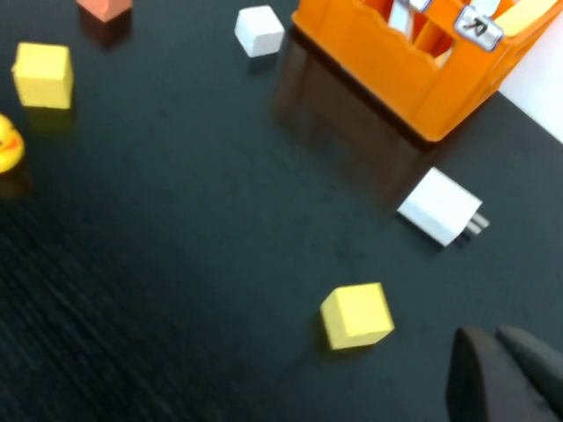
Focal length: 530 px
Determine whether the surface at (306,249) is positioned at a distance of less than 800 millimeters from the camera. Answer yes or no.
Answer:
yes
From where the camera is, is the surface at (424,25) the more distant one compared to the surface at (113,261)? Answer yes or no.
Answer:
yes
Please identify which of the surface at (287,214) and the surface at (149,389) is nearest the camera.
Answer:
surface at (149,389)
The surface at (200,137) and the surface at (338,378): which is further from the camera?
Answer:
surface at (200,137)
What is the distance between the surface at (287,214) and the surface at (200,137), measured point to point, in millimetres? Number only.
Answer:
101
